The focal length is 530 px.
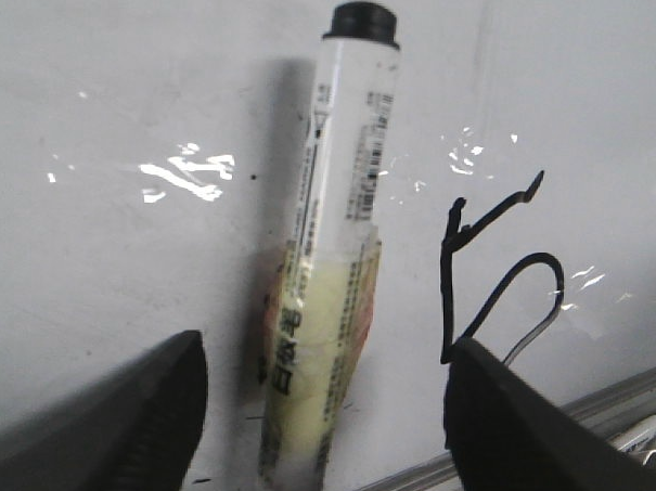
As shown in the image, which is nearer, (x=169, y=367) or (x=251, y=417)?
(x=169, y=367)

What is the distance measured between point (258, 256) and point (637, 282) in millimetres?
164

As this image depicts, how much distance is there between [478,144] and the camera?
157 mm

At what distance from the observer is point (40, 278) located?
0.109 meters

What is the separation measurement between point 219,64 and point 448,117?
2.63 inches

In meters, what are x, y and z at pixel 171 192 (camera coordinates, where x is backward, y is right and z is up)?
(-0.117, -0.034, 0.012)

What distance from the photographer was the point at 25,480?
2.56 inches

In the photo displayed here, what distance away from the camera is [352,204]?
105 mm

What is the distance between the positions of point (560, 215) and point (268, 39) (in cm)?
11.8

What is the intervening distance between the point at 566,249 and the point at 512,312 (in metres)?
0.031

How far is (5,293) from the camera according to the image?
10.7cm

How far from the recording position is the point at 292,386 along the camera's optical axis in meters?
0.116

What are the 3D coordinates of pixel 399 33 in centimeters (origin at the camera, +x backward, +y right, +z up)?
(-13.5, 1.8, 5.4)

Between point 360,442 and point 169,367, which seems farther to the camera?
point 360,442

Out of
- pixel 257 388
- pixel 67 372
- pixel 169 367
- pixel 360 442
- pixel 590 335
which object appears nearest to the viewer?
pixel 169 367

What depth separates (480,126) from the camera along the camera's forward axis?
6.12 inches

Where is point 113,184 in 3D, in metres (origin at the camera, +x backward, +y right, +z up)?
(-0.111, -0.045, 0.013)

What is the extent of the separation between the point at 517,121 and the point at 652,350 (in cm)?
13.9

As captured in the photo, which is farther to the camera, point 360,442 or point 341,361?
point 360,442

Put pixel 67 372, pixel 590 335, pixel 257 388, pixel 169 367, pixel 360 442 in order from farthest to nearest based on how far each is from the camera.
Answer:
pixel 590 335 > pixel 360 442 > pixel 257 388 > pixel 67 372 > pixel 169 367

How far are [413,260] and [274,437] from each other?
63 mm

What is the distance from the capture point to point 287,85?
0.407ft

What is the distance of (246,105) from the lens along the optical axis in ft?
0.395
